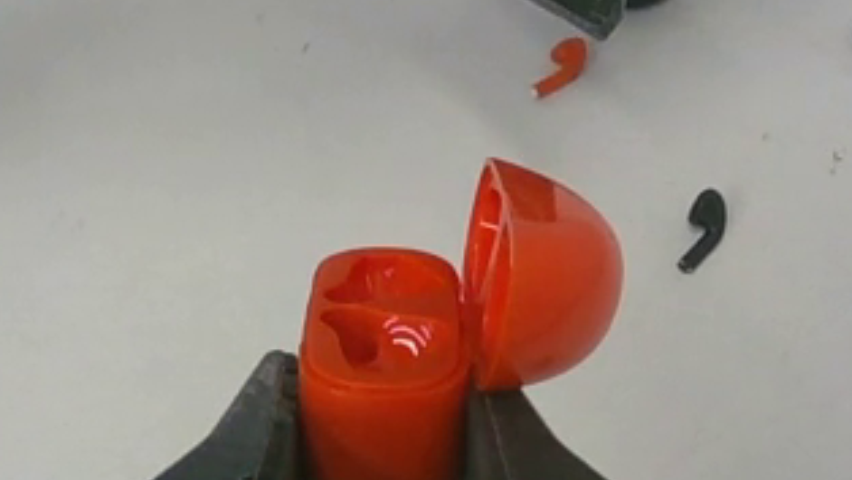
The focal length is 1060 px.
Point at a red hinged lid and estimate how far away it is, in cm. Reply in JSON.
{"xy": [546, 272], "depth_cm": 12.2}
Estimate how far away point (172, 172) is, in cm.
46.2
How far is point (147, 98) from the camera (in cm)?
49.2
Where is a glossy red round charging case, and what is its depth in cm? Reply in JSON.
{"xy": [389, 370], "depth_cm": 12.2}
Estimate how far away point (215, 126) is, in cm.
47.3
